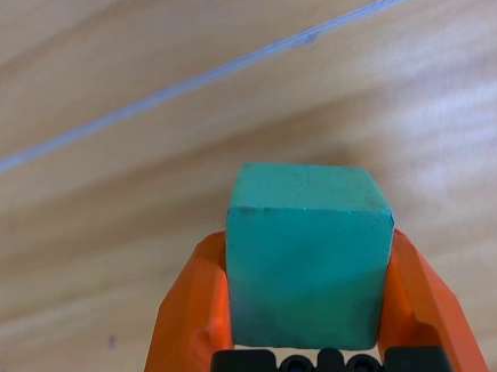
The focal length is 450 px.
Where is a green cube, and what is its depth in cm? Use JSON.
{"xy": [310, 227], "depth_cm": 10.8}
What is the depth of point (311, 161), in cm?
15.8
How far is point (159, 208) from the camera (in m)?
0.17
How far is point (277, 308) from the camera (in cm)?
11.6
